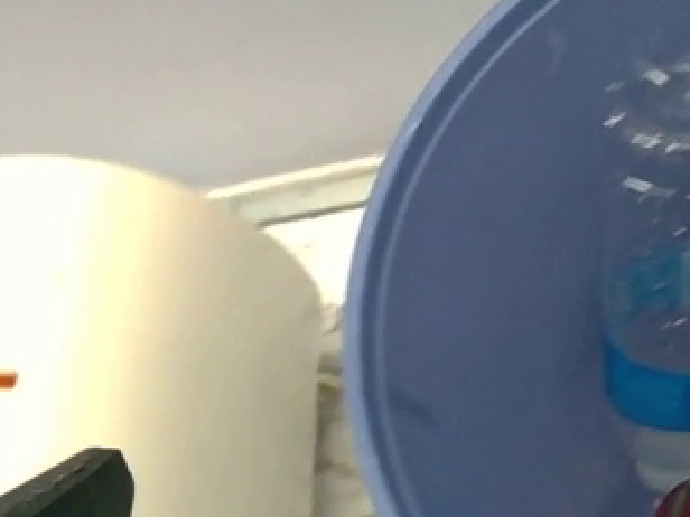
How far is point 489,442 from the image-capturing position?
1.023 feet

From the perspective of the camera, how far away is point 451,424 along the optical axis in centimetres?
29.6

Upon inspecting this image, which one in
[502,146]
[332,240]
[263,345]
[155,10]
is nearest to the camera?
[502,146]

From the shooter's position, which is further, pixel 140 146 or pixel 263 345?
pixel 140 146

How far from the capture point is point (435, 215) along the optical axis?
0.297 meters

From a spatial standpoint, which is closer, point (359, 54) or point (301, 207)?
point (359, 54)

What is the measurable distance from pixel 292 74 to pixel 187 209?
0.573 ft

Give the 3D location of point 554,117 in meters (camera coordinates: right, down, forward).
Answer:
(0.069, -0.046, 0.315)

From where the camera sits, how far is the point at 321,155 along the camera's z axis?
27.20 inches

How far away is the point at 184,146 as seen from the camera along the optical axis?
27.39 inches

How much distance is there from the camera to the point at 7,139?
710 mm

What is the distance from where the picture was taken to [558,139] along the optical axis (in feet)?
1.043

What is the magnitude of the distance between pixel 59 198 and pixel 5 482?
5.02 inches

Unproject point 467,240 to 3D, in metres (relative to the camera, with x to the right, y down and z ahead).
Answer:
(0.039, -0.005, 0.307)

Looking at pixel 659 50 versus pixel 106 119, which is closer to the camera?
pixel 659 50

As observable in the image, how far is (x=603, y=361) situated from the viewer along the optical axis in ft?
1.223

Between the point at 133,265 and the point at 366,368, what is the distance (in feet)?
0.641

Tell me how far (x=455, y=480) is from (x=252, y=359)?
202 millimetres

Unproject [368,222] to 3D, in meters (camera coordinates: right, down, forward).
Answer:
(0.008, -0.010, 0.286)

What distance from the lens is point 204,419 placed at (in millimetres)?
432

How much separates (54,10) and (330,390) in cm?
26.9

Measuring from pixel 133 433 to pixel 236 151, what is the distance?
12.80 inches

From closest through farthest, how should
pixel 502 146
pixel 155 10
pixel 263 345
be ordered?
1. pixel 502 146
2. pixel 263 345
3. pixel 155 10
